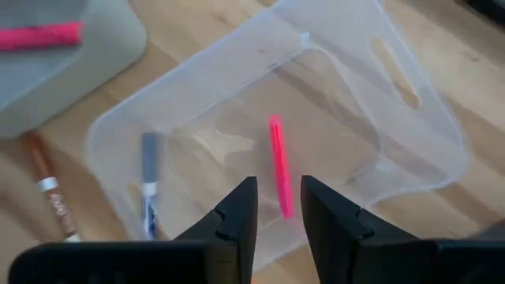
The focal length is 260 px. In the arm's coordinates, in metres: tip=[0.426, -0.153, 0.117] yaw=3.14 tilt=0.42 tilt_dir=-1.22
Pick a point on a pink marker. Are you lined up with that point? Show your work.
Pink marker: pixel (279, 166)
Where the gripper would land: (289, 168)
Error right in the picture ≈ -0.009 m
Error up in the picture ≈ 0.001 m
Picture right, in the arm's axes = (cos(yaw), sin(yaw)) = (cos(3.14), sin(3.14)) = (-1.000, 0.002)
Picture up, in the arm's axes = (-sin(yaw), cos(yaw)) = (-0.002, -1.000)
Move = error right * picture right + error up * picture up = -0.009 * (-1.000, 0.002) + 0.001 * (-0.002, -1.000) = (0.009, -0.001) m
Target = tip + move = (0.426, -0.153) + (0.009, -0.001) = (0.435, -0.154) m
Distance to move = sqrt(0.009^2 + (-0.001)^2) = 0.009 m
Lined up (within 0.02 m)? 0.009 < 0.02, so yes
